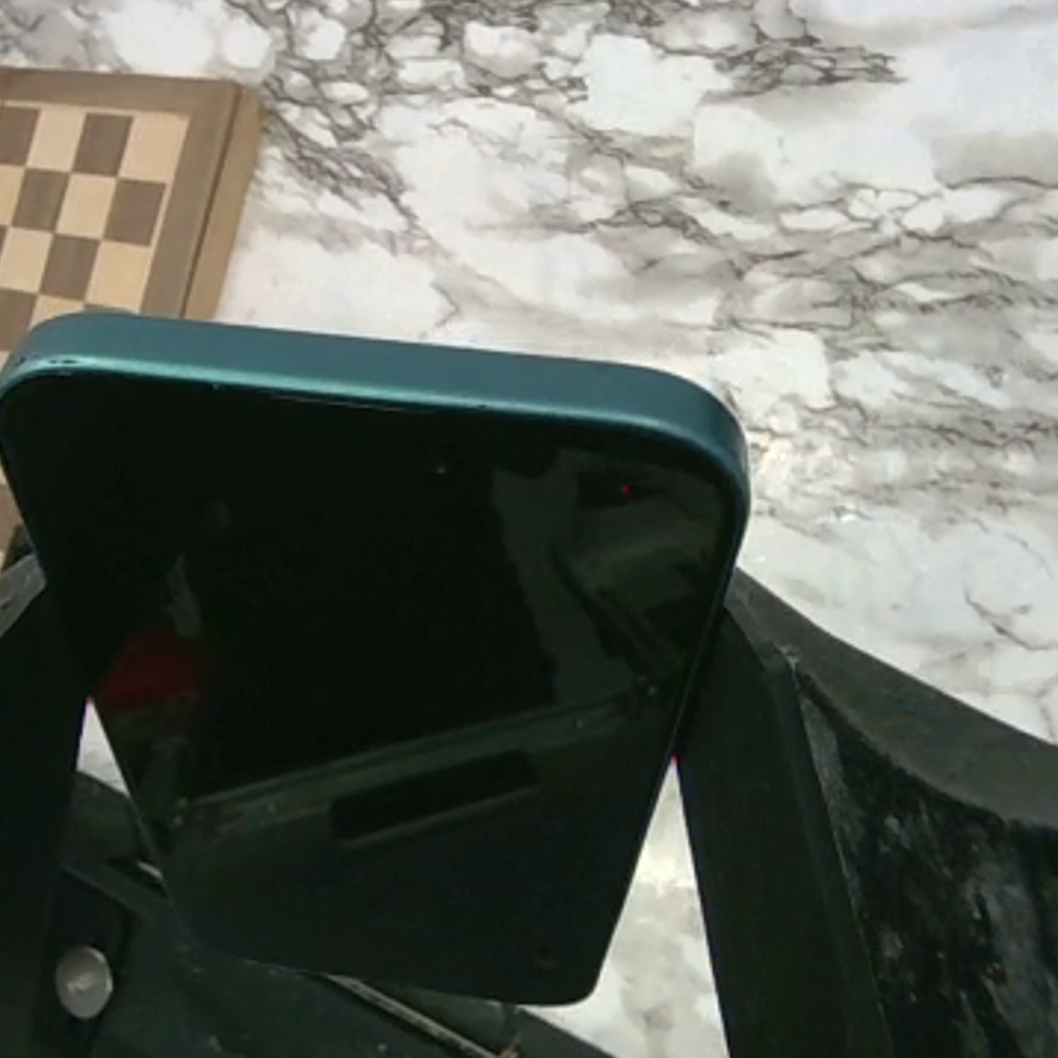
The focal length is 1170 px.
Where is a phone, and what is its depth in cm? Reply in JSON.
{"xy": [385, 592], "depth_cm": 11.8}
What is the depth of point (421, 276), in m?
0.504
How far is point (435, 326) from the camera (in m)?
0.497
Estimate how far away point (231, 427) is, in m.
0.103
